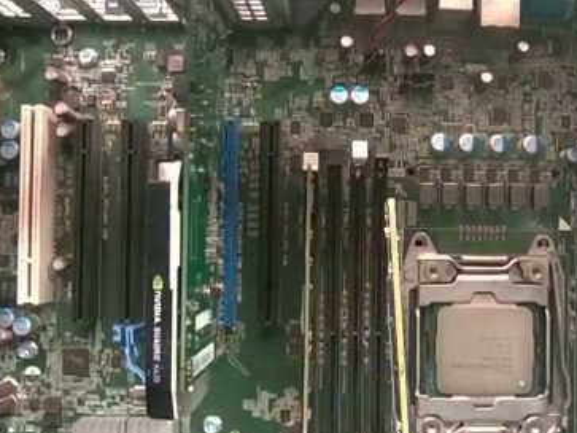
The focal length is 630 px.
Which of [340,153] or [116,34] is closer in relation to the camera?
[340,153]

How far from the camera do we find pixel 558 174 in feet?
0.907

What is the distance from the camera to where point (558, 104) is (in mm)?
277

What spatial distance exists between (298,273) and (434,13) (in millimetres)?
128

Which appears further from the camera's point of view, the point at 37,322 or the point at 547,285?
the point at 37,322

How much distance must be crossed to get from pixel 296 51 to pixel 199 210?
0.324 ft

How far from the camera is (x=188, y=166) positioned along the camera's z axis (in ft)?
0.721

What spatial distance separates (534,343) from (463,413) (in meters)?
0.045

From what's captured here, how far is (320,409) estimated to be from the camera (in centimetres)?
28.0

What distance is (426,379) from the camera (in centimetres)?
27.7

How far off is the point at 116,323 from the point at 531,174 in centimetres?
19.7

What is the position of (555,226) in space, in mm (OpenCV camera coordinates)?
(122, 5, 276)

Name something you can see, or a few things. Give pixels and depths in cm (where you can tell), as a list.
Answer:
- stick (399,312)
- socket (484,351): 27.0 cm

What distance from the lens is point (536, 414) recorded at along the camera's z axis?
0.881 ft

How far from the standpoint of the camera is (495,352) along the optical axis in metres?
0.270

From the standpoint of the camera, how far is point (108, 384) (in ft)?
0.959

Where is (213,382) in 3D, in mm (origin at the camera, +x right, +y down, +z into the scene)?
(-33, 75, 288)
